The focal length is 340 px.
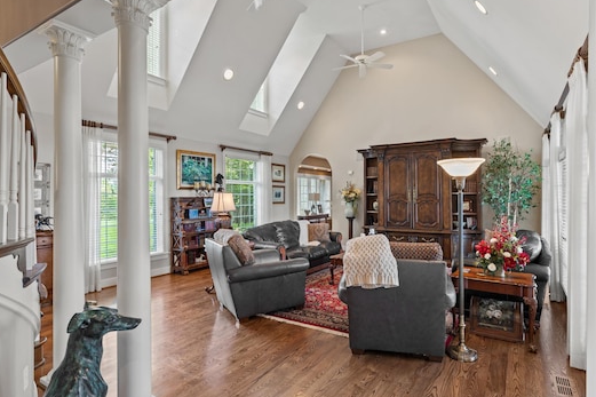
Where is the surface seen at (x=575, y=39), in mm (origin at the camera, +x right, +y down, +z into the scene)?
(2146, -1227, 2430)

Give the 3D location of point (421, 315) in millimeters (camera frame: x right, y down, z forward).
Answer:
(1057, 990, 2829)

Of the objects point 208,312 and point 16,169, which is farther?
point 208,312

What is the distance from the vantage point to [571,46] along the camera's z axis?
8.48 ft

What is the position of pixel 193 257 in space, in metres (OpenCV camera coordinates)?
(-2.02, 1.16, 6.84)

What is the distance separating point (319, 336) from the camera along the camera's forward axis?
3.50m

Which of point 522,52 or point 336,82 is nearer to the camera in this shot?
point 522,52

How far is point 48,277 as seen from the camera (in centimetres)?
484

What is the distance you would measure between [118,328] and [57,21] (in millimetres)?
2310

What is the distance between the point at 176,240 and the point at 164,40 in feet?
11.8

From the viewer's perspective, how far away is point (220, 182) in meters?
7.12

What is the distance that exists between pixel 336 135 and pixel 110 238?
528cm

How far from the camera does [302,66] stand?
24.0 ft

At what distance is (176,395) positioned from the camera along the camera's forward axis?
8.39 ft

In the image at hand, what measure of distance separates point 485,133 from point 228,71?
510 cm

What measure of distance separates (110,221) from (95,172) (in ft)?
2.77

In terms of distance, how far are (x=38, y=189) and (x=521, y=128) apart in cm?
798

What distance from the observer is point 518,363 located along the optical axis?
279cm

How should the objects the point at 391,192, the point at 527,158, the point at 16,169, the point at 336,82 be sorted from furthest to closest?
the point at 336,82, the point at 391,192, the point at 527,158, the point at 16,169

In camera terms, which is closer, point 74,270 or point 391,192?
point 74,270

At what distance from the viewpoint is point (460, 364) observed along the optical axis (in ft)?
9.24

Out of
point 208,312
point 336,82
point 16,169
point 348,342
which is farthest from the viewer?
point 336,82

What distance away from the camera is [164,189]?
6.55 meters
